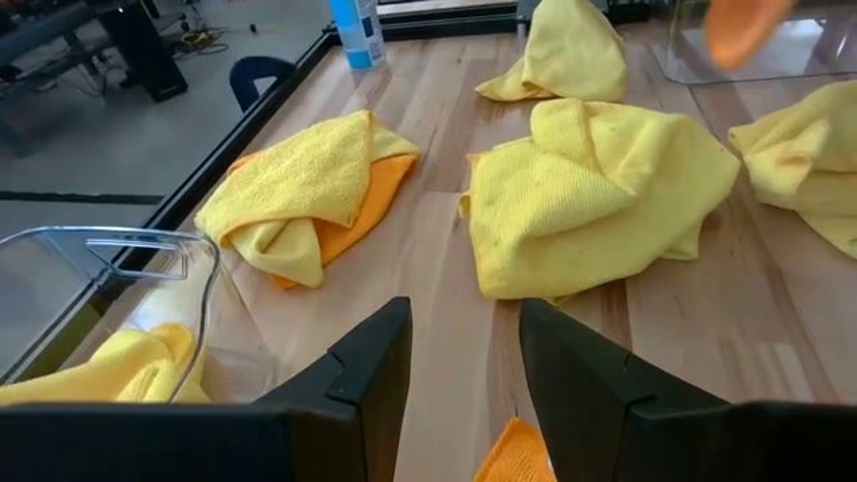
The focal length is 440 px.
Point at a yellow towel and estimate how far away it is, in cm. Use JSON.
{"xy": [587, 202], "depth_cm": 26.4}
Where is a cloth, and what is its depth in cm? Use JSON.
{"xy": [141, 352], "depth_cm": 27.7}
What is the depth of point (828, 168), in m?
0.29
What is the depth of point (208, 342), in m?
0.32
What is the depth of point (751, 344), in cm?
25.7
